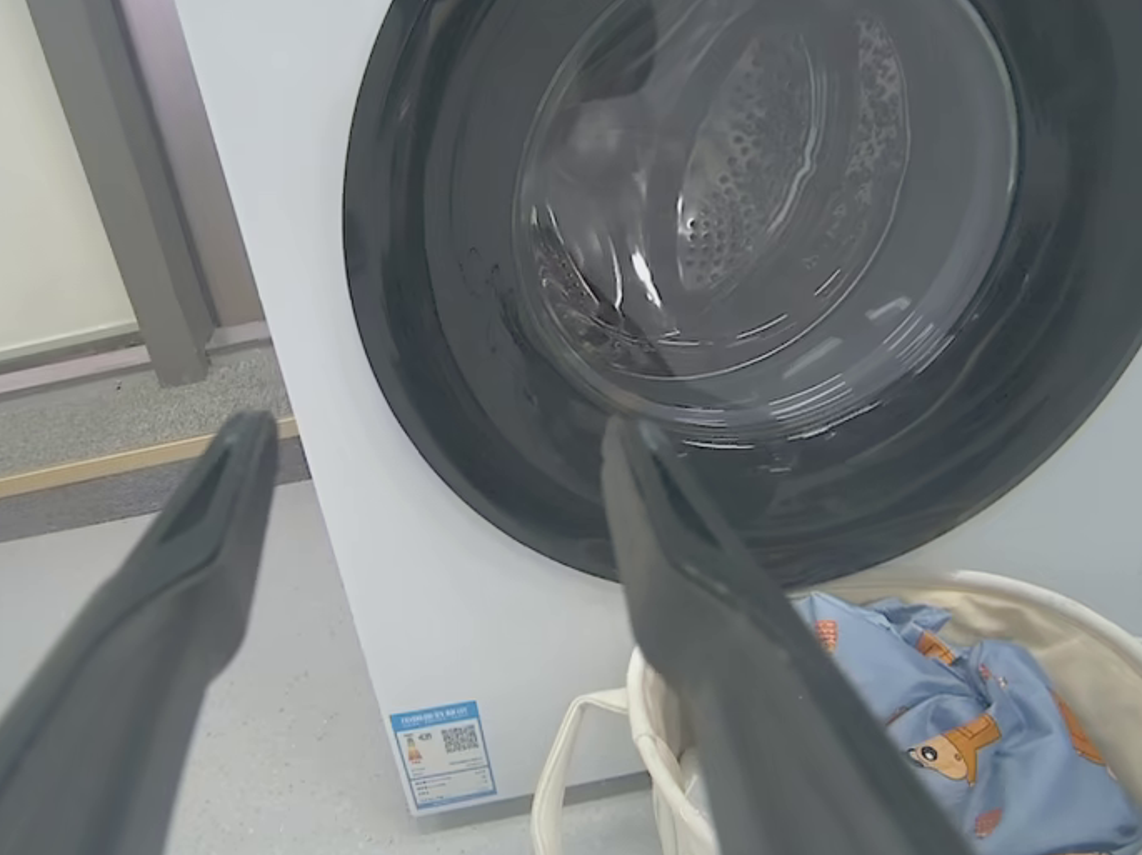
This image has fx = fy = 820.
The small blue label sticker located at x=439, y=735 has a width of 2.5 in.
The estimated depth of the blue garment located at x=994, y=739 from the camera is 16.8 in.
Of the small blue label sticker located at x=439, y=735 and the white front-loading washing machine located at x=712, y=60, the one in front from the camera's view is the white front-loading washing machine.
